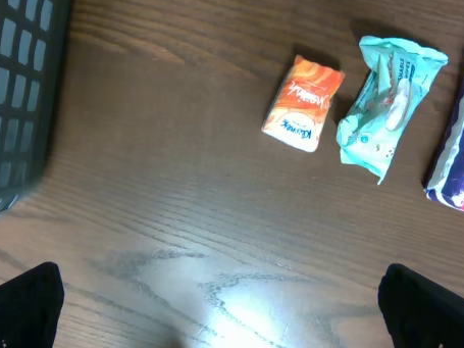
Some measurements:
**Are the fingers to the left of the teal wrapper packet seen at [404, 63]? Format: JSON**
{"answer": true}

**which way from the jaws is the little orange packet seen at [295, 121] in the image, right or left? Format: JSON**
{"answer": "right"}

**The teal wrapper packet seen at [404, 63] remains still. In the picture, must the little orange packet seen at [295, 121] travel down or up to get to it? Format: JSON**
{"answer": "up"}

